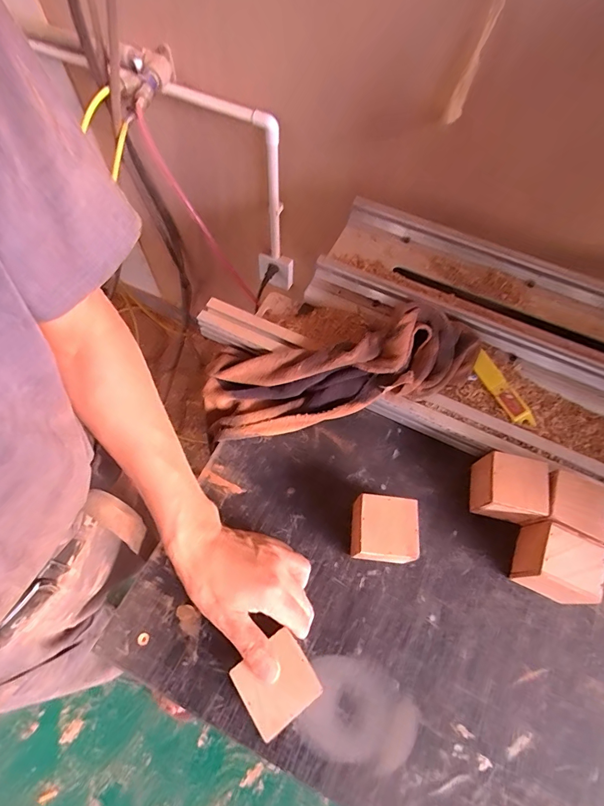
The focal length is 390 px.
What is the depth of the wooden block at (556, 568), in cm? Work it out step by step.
Endpoints: (511, 563), (603, 563)
Real size ≈ 10.1 cm
Apparent size = 603 − 511 = 92 px
Depth = focal length × real size / apparent size = 390 × 10.1 / 92 = 42.8 cm
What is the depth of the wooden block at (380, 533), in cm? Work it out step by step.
Endpoints: (384, 495), (384, 562)
Real size ≈ 7.4 cm
Apparent size = 562 − 495 = 67 px
Depth = focal length × real size / apparent size = 390 × 7.4 / 67 = 43.1 cm
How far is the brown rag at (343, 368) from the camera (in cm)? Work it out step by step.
Endpoints: (203, 407), (478, 338)
Real size ≈ 36.3 cm
Apparent size = √((478 − 203)² + (407 − 338)²) = 284 px
Depth = focal length × real size / apparent size = 390 × 36.3 / 284 = 49.8 cm
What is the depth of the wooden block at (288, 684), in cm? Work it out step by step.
Endpoints: (246, 710), (308, 659)
Real size ≈ 7.0 cm
Apparent size = √((308 − 246)² + (710 − 659)²) = 80 px
Depth = focal length × real size / apparent size = 390 × 7.0 / 80 = 34.1 cm
